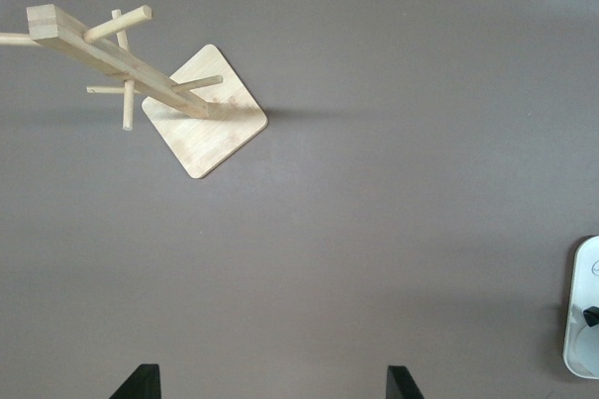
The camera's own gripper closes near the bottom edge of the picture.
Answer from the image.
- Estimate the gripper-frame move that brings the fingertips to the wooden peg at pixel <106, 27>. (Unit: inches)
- 5.8 inches to the left; 8.8 inches up; 6.6 inches forward
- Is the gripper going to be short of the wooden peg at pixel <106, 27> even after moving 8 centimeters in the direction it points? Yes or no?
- yes
